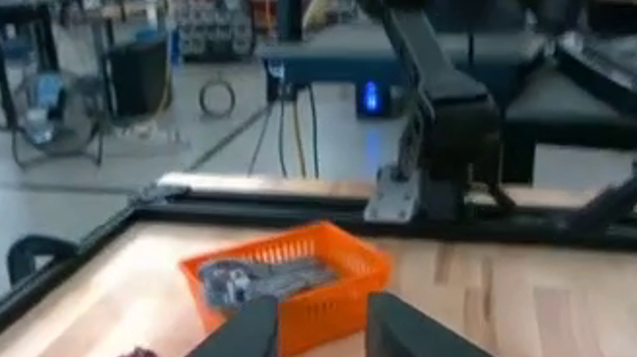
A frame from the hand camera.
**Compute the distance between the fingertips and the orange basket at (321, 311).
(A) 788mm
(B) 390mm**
(B)

